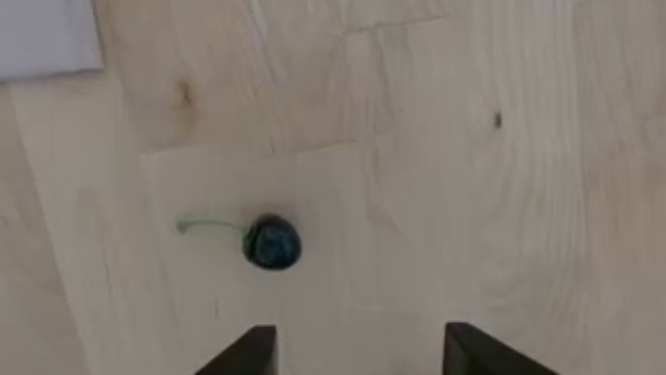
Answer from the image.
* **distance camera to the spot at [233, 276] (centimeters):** 27.4
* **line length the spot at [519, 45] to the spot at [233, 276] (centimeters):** 15.4
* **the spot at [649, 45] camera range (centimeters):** 26.9
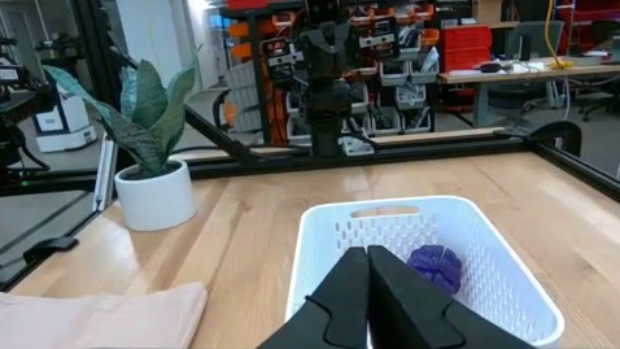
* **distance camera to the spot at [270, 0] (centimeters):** 252.6
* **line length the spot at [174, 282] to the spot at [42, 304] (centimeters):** 12.5
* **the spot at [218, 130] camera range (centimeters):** 74.8
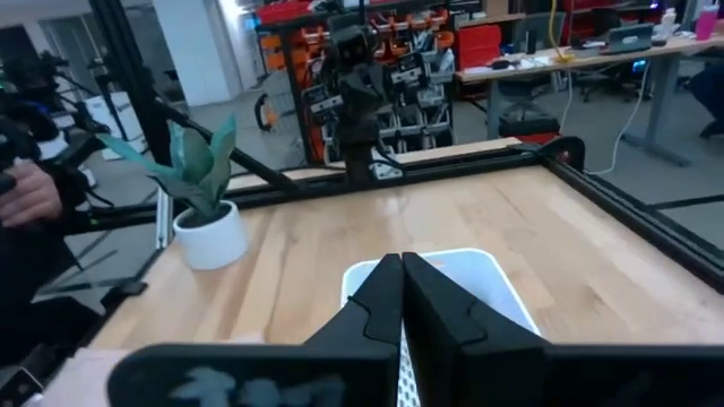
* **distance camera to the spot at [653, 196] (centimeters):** 206.8
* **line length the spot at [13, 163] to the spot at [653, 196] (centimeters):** 267.4
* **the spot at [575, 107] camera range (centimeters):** 362.2
